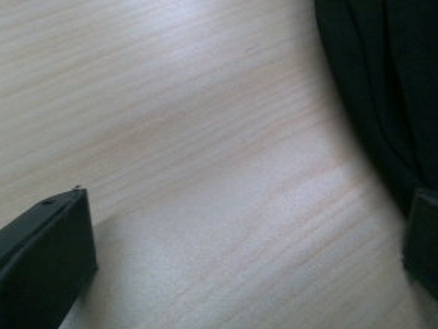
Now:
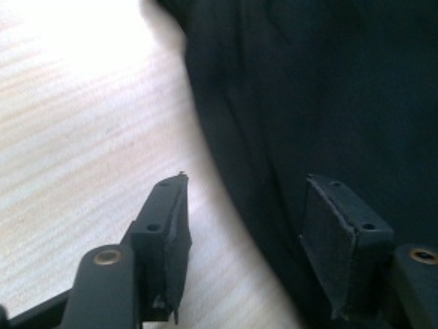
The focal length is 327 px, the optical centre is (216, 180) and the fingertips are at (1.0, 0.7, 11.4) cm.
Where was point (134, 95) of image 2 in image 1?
[272, 19]
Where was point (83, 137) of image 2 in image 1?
[225, 53]
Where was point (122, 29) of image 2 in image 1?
out of view
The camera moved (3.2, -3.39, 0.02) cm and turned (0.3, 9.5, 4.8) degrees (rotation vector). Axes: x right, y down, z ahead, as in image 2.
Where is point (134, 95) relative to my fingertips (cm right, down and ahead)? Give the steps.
In image 1: (272, 19)
Lens distortion: small
Without the rotation = (272, 19) rotated by (-0.3, -9.5, -4.8) degrees = (204, 21)
Parallax in y = 21 - 95 = -74 px
Pixels from centre = 21 - 180 = -159 px
Depth = (focal length · move down - pixels from centre · move ahead) / parallax = (327 · (-3.39) - (-159) · 0.02) / (-74) = (-1108.53 - (-3.18)) / (-74) = -1105.35 / (-74) = 14.9 cm
Right of the camera = (x - centre x) · depth / focal length = (134 - 216) · 14.9 / 327 = -3.7 cm
Down from the camera = (y - centre y) · depth / focal length = (95 - 180) · 14.9 / 327 = -3.9 cm
Offset = (right, down, depth) - fingertips = (-3.7, -3.9, 14.9) - (1.0, 0.7, 11.4) = (-4.7, -4.6, 3.5) cm
Between the fingers? no
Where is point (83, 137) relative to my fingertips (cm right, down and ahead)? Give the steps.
In image 1: (225, 53)
Lens distortion: small
Without the rotation = (225, 53) rotated by (-0.3, -9.5, -4.8) degrees = (160, 55)
Parallax in y = 55 - 137 = -82 px
Pixels from centre = 55 - 180 = -125 px
Depth = (focal length · move down - pixels from centre · move ahead) / parallax = (327 · (-3.39) - (-125) · 0.02) / (-82) = (-1108.53 - (-2.5)) / (-82) = -1106.03 / (-82) = 13.5 cm
Right of the camera = (x - centre x) · depth / focal length = (83 - 216) · 13.5 / 327 = -5.5 cm
Down from the camera = (y - centre y) · depth / focal length = (137 - 180) · 13.5 / 327 = -1.8 cm
Offset = (right, down, depth) - fingertips = (-5.5, -1.8, 13.5) - (1.0, 0.7, 11.4) = (-6.5, -2.5, 2.1) cm
Between the fingers? no
